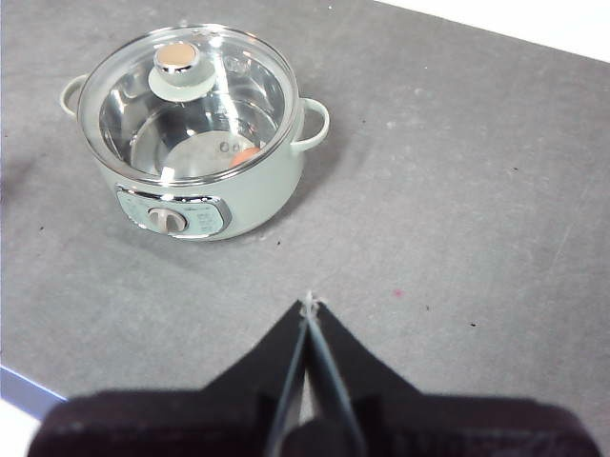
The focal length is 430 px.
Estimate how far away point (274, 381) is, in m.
0.08
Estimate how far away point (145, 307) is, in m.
0.50
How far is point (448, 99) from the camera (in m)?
0.66
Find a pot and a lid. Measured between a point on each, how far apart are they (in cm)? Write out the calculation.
Pot: pixel (239, 190), depth ≈ 45.0 cm
Lid: pixel (186, 100), depth ≈ 44.1 cm
Difference in the image plane ≈ 10.6 cm
Depth difference = 45.0 - 44.1 = 0.9 cm
Straight-line distance = √(difference in the image plane² + depth difference²) = √(10.6² + 0.9²) = 10.6 cm
